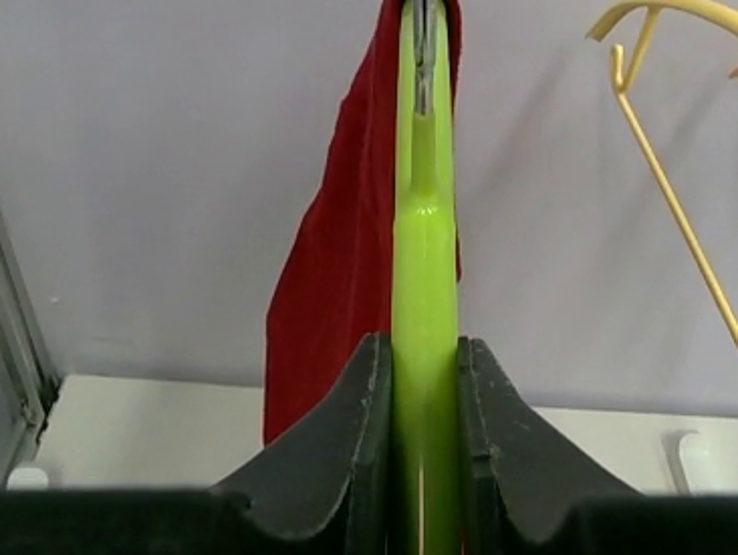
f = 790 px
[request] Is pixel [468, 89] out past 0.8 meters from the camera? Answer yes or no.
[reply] no
